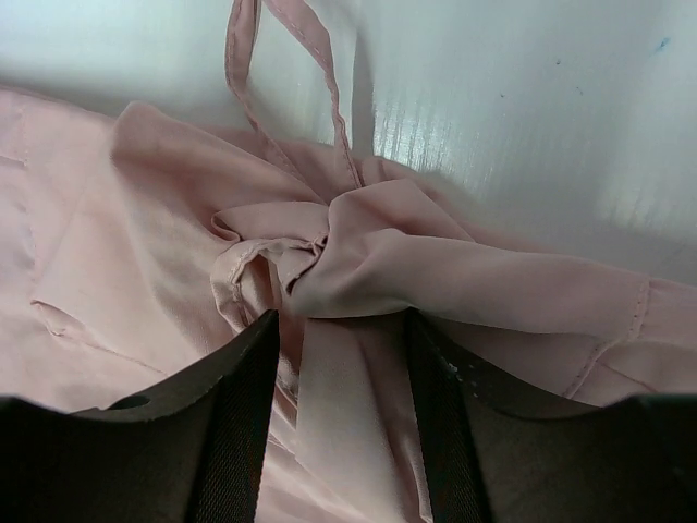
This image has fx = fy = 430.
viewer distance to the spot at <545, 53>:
11.7 cm
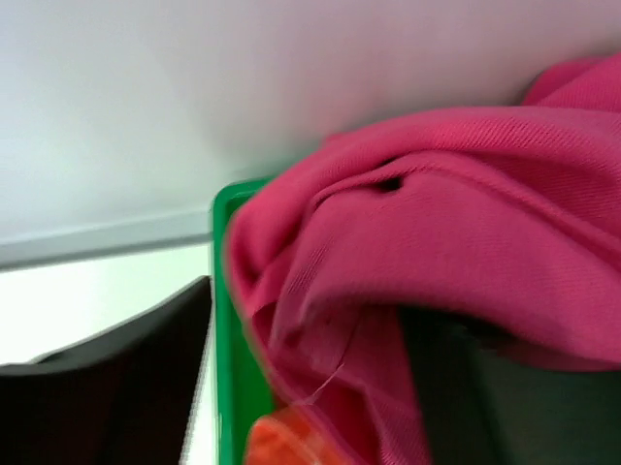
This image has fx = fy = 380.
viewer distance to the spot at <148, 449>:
8.9 cm
